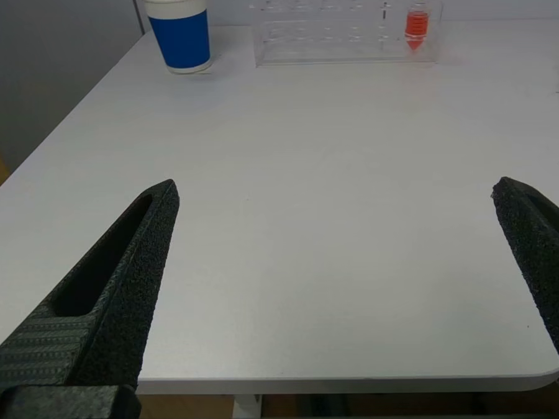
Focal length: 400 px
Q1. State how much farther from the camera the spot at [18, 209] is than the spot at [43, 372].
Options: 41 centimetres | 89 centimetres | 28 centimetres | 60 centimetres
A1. 28 centimetres

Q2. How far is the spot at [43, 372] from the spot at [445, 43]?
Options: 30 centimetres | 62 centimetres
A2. 62 centimetres

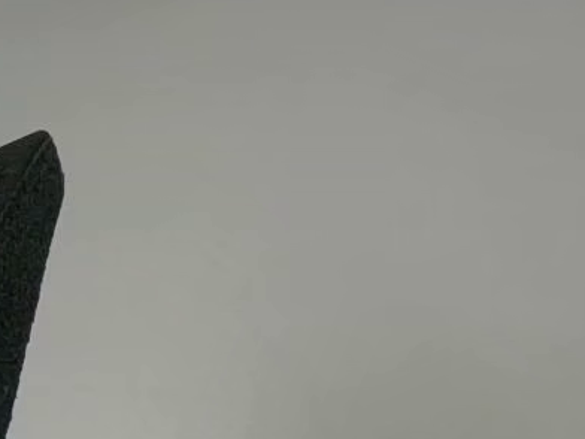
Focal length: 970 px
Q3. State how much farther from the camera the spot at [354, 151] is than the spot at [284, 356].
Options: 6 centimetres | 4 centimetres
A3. 6 centimetres

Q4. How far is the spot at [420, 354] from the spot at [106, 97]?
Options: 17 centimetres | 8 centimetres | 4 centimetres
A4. 17 centimetres

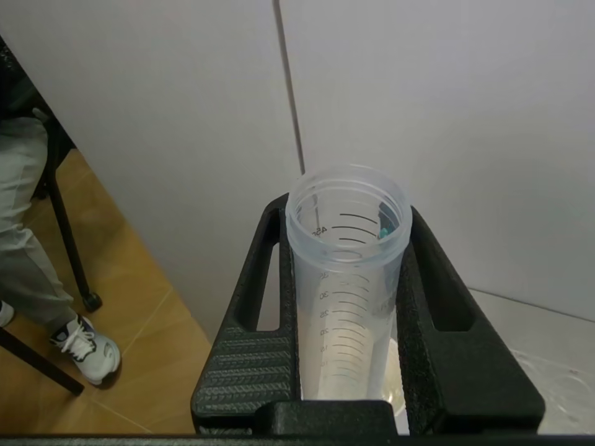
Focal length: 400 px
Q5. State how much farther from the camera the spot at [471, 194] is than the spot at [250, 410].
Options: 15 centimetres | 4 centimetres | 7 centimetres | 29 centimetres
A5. 29 centimetres

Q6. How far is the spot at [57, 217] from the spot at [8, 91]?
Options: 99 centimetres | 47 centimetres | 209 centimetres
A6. 47 centimetres

